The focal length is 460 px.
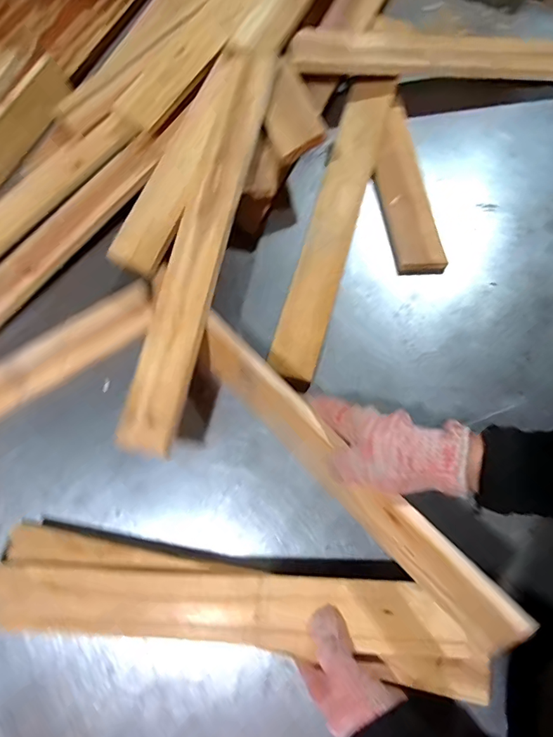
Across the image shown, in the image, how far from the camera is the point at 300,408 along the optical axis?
0.434m

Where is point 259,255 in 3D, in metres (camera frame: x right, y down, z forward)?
(-0.024, -0.152, 0.621)

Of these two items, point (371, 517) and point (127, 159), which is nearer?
point (371, 517)

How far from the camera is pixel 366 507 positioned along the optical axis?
0.404m

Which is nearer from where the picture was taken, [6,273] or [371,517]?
[371,517]

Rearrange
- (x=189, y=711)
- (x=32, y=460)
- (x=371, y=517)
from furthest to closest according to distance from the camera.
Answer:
(x=32, y=460) > (x=189, y=711) > (x=371, y=517)

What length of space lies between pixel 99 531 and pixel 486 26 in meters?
0.913

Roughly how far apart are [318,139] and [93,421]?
43.3cm

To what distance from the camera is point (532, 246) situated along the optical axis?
0.599 meters

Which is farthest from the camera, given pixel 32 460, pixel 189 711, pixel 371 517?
pixel 32 460

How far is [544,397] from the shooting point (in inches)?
21.23

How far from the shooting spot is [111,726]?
1.557ft

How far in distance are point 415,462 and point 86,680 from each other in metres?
0.424

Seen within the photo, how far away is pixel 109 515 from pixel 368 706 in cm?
33.0

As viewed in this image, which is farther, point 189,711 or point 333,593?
point 189,711

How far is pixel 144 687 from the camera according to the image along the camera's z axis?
18.96 inches

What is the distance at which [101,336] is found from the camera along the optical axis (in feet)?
1.873

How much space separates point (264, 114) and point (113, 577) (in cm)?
55.1

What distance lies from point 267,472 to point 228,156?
0.372 m

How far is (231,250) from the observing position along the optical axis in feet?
2.003

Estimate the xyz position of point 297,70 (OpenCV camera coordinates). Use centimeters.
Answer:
(2.8, -38.7, 59.5)

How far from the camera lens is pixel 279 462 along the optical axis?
21.25 inches

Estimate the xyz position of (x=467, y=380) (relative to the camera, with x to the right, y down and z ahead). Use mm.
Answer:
(230, 14, 551)
